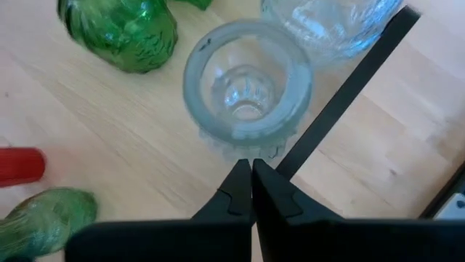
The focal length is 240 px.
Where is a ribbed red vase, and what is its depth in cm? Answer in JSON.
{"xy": [22, 160], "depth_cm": 30.5}
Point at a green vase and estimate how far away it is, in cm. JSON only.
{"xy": [54, 214], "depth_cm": 25.9}
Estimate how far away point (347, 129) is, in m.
0.32
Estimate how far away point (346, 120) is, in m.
0.32
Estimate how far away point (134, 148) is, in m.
0.33
